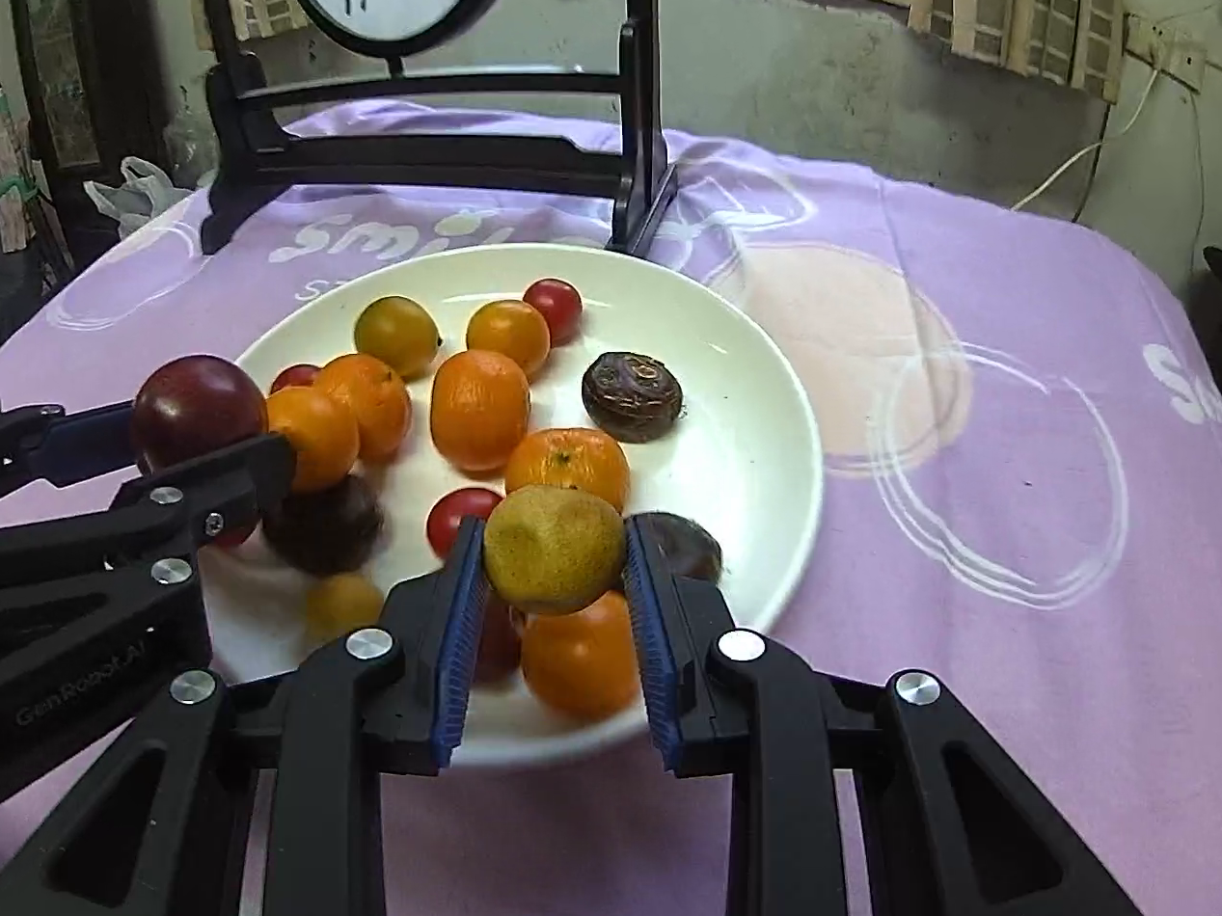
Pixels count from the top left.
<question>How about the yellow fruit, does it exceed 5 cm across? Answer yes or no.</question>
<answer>No</answer>
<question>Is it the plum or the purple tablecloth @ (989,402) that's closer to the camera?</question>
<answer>The plum</answer>
